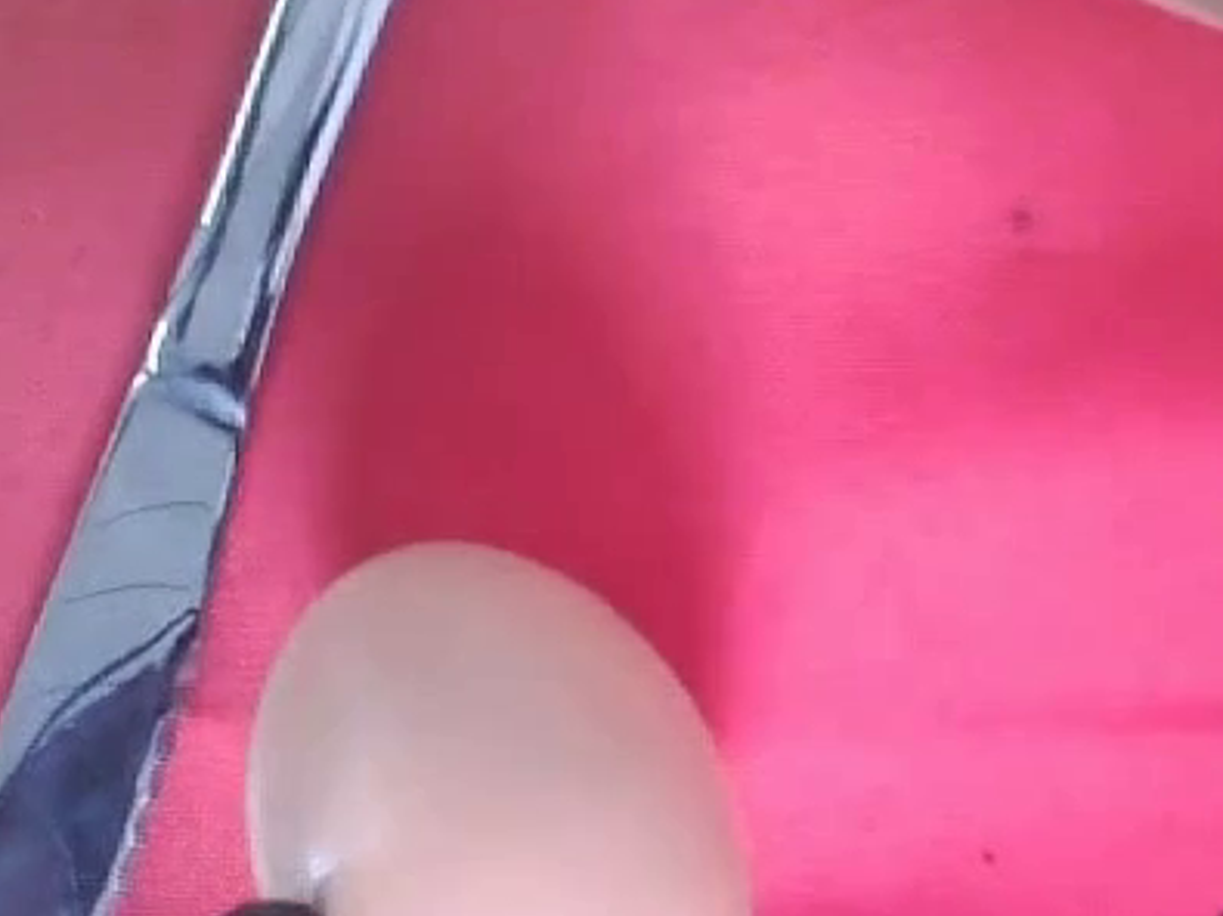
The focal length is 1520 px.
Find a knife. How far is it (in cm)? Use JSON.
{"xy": [147, 558], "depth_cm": 15.2}
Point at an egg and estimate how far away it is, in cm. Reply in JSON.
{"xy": [500, 855], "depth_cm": 12.7}
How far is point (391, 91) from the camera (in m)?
0.146
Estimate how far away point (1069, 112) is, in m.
0.150
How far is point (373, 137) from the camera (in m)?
0.147
